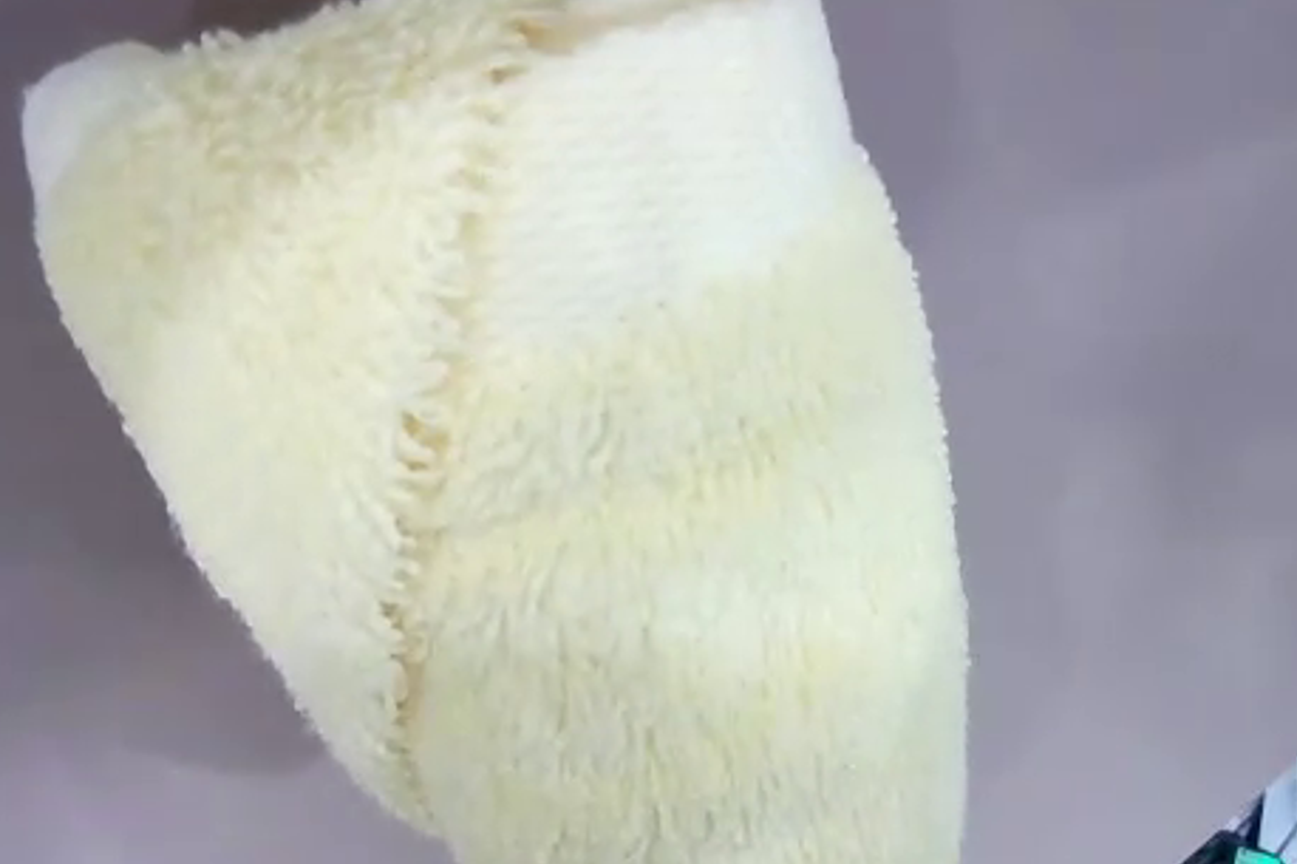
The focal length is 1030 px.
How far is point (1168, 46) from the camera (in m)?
0.185
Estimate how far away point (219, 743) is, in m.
0.146
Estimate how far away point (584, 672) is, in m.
0.097
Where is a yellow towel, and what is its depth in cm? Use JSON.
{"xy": [485, 290], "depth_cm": 8.9}
